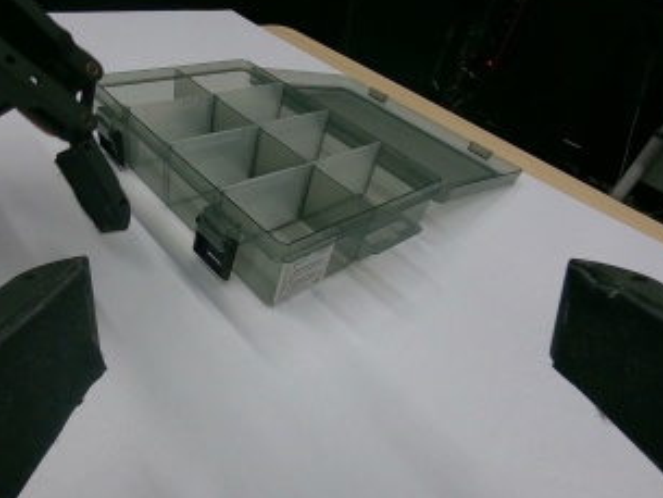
Q1. Say which is more distant from the camera: the surface at (283,344) or the surface at (551,307).
A1. The surface at (551,307).

Q2. Can you tell if the surface at (131,359) is more than 8.4 centimeters away from the camera? (yes/no)
A2. Yes.

Q3. What depth does the camera see the surface at (564,225) at? In centimeters, please.
A3. 36.4 centimeters.

